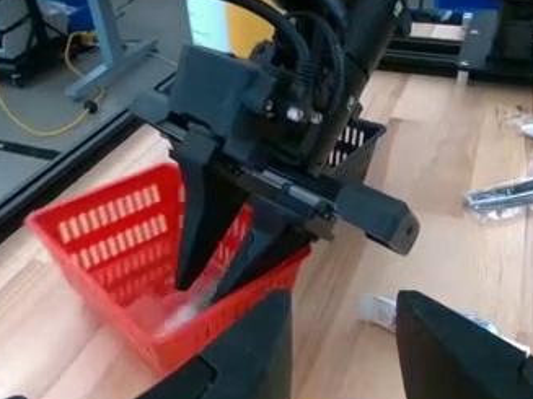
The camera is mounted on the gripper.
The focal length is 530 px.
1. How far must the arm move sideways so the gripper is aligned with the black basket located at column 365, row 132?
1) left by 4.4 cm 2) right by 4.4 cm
2
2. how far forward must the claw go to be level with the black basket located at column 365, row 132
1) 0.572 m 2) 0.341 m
2
